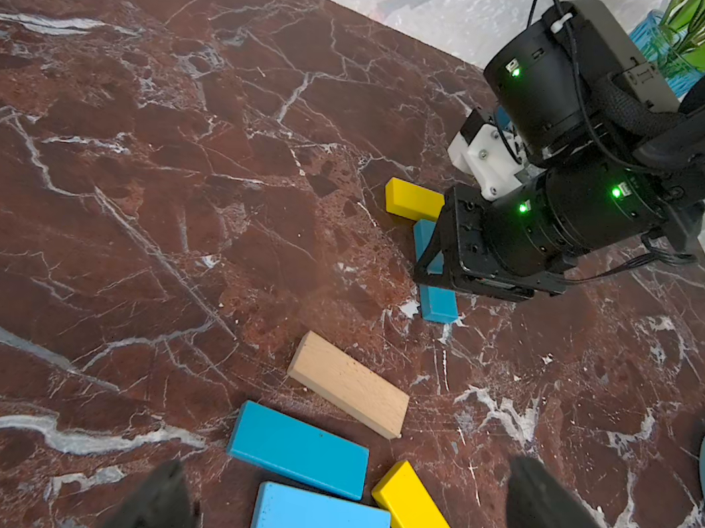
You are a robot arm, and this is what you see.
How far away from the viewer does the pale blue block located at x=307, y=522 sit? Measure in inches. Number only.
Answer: 10
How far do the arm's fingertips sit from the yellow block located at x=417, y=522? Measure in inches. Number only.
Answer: 10
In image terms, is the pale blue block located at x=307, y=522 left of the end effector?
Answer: Yep.
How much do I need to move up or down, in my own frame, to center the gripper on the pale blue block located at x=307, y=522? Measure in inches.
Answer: 7 down
